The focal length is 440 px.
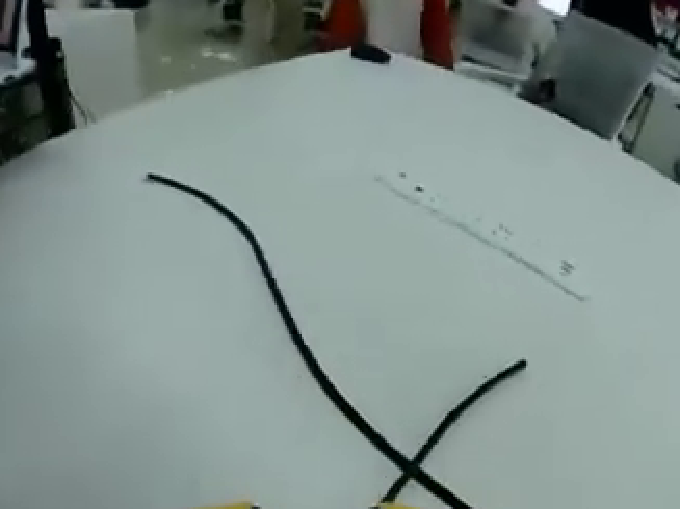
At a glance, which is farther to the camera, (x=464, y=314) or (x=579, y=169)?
(x=579, y=169)

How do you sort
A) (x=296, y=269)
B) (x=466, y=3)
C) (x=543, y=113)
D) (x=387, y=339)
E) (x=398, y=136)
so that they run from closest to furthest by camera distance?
(x=387, y=339) < (x=296, y=269) < (x=398, y=136) < (x=543, y=113) < (x=466, y=3)

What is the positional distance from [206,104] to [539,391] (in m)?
0.67

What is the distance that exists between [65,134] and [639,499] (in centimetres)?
95.2

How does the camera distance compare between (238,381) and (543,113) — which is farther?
(543,113)

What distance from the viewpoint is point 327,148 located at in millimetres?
598

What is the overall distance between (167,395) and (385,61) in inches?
36.55

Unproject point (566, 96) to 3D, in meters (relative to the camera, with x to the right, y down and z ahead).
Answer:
(0.710, -0.520, 1.195)

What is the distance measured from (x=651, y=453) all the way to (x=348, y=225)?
1.218 ft

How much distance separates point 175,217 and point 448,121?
49.9 cm

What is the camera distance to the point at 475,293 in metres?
0.40

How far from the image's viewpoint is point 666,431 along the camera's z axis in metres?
0.29

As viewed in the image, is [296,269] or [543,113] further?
[543,113]

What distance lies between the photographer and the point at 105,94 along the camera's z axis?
6.205 ft

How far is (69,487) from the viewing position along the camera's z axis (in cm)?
22.2

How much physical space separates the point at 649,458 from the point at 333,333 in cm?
29.7

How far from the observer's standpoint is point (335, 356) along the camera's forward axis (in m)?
0.33

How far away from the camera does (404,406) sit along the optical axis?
301mm

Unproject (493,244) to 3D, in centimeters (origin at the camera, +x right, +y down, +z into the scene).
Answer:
(16.9, -1.5, 46.4)

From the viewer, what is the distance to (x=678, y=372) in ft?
1.13

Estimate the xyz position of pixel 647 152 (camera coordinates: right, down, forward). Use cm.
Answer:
(190.2, -70.6, 219.7)

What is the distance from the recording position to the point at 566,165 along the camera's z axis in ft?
2.21

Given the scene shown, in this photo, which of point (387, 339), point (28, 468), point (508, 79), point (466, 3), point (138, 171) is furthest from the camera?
point (466, 3)
